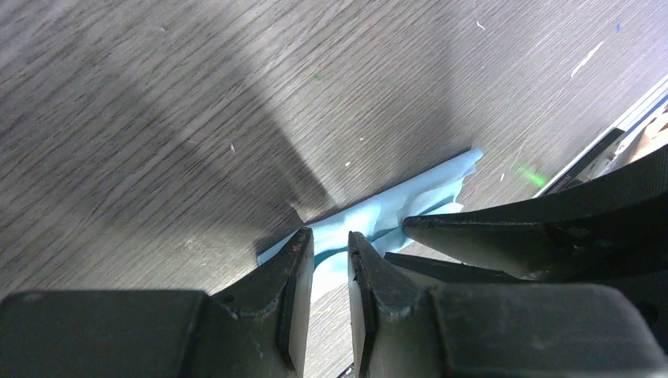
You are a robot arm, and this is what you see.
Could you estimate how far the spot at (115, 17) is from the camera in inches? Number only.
2.7
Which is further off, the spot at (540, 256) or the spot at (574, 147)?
spot at (574, 147)
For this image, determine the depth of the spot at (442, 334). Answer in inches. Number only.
1.3
